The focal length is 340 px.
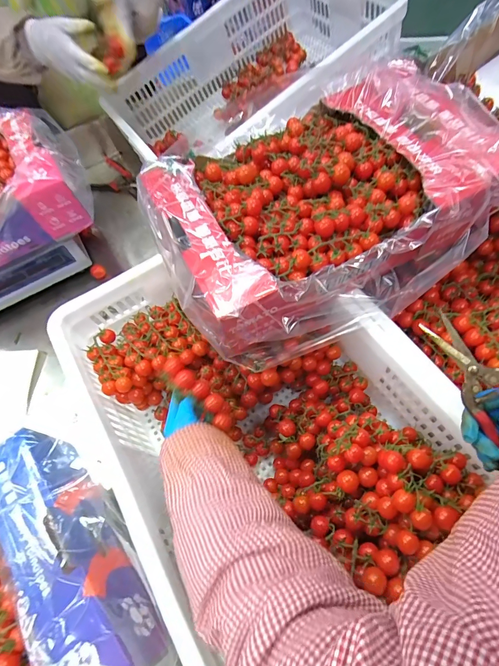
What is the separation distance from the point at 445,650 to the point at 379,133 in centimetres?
58.7

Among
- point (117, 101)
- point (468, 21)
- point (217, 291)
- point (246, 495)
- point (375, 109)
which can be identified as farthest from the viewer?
point (117, 101)

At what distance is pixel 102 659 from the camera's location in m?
0.301

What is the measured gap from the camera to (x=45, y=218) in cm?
67.8

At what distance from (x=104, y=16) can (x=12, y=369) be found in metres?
0.711

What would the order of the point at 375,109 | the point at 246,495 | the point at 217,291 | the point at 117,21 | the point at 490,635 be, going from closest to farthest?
1. the point at 490,635
2. the point at 246,495
3. the point at 217,291
4. the point at 375,109
5. the point at 117,21

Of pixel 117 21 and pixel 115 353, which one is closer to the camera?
pixel 115 353

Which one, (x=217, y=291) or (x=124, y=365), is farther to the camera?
(x=124, y=365)

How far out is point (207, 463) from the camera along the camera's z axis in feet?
1.283

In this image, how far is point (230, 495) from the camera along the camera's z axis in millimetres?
352

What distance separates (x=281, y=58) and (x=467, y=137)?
69.7 cm

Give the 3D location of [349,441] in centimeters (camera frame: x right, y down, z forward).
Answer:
(13.1, 14.2, 42.0)

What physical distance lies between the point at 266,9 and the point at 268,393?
3.336 ft

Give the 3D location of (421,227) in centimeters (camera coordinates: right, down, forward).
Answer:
(22.8, -13.7, 43.2)

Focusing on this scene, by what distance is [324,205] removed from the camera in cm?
47.8

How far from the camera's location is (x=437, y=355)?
550 mm

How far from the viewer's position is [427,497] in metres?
0.371

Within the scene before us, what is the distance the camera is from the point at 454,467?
39.1 centimetres

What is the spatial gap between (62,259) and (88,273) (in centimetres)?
6.1

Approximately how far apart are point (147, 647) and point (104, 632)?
0.057 meters

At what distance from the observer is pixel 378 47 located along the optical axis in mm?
748

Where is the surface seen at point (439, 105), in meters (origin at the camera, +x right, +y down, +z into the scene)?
(0.299, -0.352, 0.520)

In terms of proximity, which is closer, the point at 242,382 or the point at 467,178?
the point at 467,178
